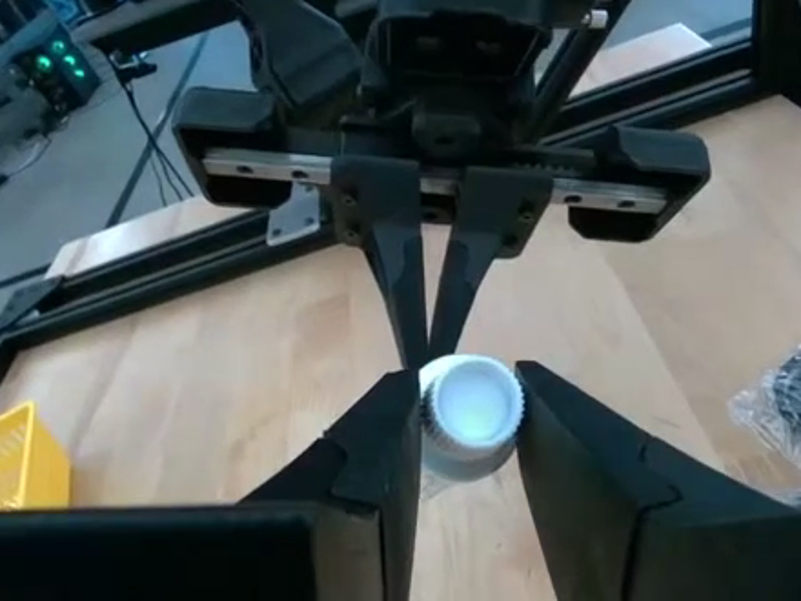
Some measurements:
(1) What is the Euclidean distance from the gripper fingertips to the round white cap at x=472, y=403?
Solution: My estimate: 1.2 cm.
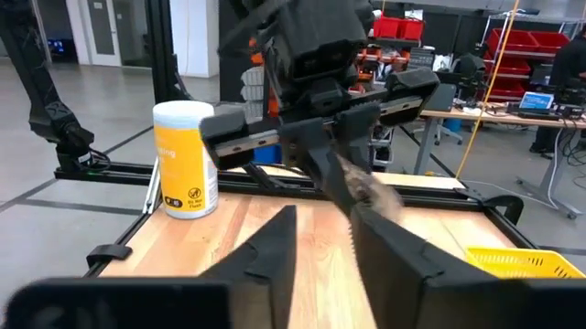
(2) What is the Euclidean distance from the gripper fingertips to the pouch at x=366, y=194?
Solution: My estimate: 10.0 cm.
